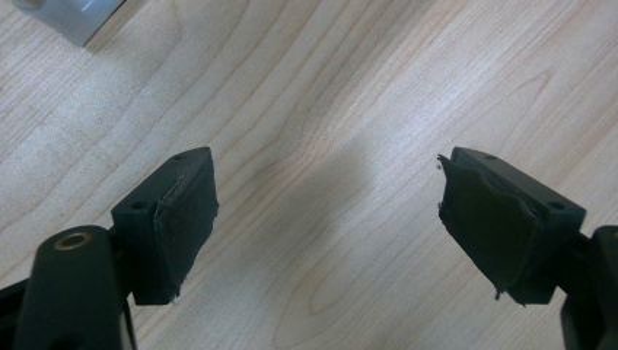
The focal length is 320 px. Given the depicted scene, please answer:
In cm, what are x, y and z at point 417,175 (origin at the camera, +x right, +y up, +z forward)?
(4.8, 0.0, 13.9)

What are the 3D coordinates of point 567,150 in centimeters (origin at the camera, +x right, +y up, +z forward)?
(12.2, 1.2, 14.8)

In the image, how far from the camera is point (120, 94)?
0.396 feet

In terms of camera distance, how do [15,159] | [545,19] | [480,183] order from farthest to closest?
[545,19] > [15,159] > [480,183]

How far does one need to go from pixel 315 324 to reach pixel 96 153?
114 mm

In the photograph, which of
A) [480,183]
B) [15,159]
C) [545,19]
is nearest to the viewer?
[480,183]

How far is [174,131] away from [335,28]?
0.078 m

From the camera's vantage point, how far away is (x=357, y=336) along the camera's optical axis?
142mm

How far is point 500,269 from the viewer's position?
0.077 m

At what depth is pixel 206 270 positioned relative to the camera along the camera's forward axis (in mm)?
131

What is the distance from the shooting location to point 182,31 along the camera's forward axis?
0.122m

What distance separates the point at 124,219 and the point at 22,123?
89 millimetres

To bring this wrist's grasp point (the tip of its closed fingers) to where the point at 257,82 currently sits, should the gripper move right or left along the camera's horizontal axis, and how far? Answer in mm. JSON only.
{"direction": "left", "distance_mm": 26}

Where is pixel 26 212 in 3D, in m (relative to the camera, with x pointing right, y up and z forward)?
(-0.108, -0.014, 0.120)

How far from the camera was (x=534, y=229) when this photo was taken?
0.066 metres

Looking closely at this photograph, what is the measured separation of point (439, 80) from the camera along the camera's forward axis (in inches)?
5.40

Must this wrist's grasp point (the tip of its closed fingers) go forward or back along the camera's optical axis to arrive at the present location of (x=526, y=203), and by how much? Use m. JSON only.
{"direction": "back", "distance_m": 0.038}

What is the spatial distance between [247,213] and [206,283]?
0.034 m

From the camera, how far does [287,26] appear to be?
5.00 inches

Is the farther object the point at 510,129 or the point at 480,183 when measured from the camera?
the point at 510,129

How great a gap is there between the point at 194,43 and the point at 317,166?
0.069m

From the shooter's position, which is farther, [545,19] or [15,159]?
[545,19]

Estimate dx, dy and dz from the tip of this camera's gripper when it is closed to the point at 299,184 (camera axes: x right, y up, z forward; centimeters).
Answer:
(-0.9, -0.9, 2.5)

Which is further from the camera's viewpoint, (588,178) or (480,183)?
(588,178)

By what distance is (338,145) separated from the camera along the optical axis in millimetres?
134

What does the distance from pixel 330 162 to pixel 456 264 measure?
76 mm

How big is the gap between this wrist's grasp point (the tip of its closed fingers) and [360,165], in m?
0.033
